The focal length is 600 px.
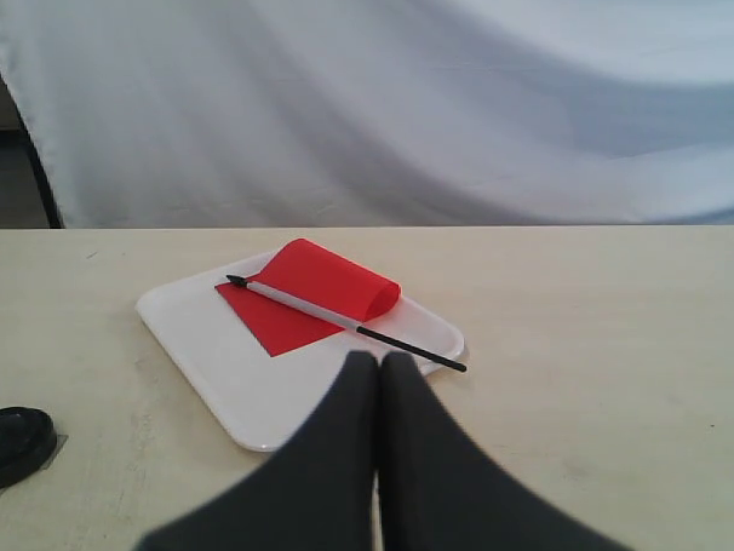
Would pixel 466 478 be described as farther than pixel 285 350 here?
No

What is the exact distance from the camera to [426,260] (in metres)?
0.610

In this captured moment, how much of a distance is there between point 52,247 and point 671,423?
632 mm

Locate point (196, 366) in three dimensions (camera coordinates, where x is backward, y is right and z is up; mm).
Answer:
(-469, -132, -70)

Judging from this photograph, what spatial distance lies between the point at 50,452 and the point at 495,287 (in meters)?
0.378

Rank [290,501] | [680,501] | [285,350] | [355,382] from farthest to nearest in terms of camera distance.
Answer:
[285,350] > [680,501] > [355,382] > [290,501]

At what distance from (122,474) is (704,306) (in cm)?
47.1

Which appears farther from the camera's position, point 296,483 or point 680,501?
point 680,501

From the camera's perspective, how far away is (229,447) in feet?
1.293

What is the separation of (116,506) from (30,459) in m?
0.068

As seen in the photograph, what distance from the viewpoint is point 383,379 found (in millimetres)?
104

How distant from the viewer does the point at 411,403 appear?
0.095 m

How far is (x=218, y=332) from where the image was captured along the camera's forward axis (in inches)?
20.00

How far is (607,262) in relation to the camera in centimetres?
59.2

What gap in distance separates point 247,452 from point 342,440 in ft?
1.074

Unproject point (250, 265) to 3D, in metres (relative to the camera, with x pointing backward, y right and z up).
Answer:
(-0.604, -0.118, 0.010)

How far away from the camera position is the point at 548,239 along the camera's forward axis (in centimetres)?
64.2

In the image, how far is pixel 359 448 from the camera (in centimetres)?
8.2

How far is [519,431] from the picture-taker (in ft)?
1.302

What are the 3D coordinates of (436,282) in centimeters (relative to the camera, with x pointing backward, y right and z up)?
(-57.0, 6.6, -0.7)

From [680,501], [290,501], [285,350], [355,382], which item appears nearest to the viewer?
[290,501]

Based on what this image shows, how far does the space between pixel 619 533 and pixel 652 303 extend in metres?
0.253

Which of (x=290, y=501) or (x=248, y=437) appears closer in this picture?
(x=290, y=501)
